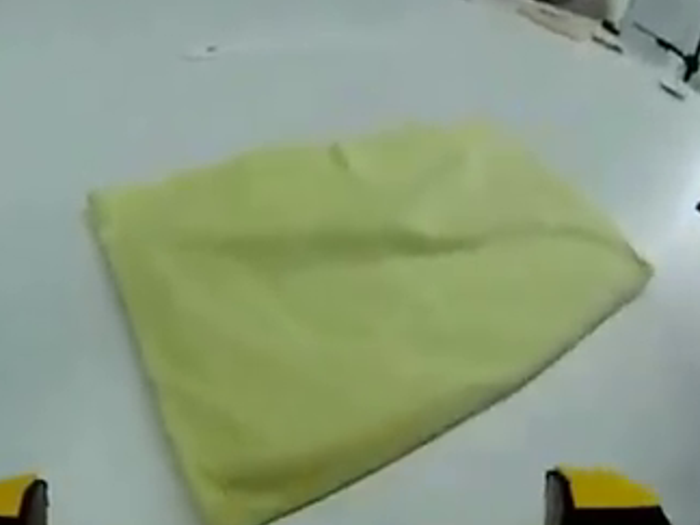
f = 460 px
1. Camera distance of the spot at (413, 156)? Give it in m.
0.357 meters
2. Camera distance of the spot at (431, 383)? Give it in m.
0.223 meters
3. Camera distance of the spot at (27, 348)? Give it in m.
0.181 meters
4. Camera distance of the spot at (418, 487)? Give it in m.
0.185 meters
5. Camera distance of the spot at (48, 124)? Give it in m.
0.306 meters
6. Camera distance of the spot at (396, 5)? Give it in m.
0.752 meters
